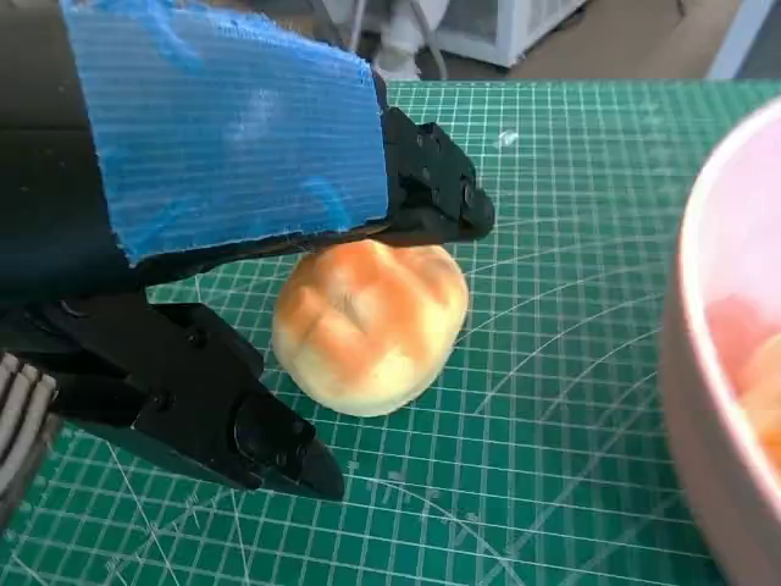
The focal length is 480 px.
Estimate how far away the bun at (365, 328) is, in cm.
17.3
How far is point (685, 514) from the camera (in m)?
0.156
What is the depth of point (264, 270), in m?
0.240
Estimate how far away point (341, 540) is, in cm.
16.3
